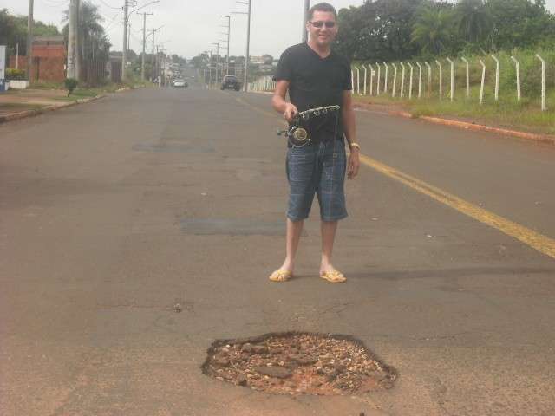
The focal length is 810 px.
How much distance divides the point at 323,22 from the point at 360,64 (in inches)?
1969

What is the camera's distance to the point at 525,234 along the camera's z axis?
7.23 meters

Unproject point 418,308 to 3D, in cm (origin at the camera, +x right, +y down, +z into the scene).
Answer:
(86, 61, 498)

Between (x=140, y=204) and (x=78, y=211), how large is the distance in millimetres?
695

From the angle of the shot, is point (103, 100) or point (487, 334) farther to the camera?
point (103, 100)

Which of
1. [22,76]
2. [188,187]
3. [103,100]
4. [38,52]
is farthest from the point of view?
[38,52]

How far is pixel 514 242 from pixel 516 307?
194 centimetres

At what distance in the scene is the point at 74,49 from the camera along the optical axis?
112ft

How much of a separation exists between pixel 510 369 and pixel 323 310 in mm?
1260

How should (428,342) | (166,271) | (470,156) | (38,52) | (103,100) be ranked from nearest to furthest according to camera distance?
(428,342) < (166,271) < (470,156) < (103,100) < (38,52)

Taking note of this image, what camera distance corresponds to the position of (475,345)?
14.2 feet

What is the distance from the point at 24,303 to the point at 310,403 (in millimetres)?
2208

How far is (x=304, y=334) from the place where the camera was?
447 centimetres

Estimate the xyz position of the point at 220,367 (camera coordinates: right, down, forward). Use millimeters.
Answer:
(-277, 775, 3967)

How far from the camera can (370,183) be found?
10203 mm

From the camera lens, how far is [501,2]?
171 ft

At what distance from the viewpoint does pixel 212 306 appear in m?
4.94

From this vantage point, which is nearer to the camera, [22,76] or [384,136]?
[384,136]

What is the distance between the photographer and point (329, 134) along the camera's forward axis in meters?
5.33

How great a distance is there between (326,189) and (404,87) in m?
31.7

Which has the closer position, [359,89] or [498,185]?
[498,185]

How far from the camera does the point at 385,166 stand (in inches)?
466

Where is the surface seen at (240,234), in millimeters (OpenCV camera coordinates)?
(-319, 229, 7047)
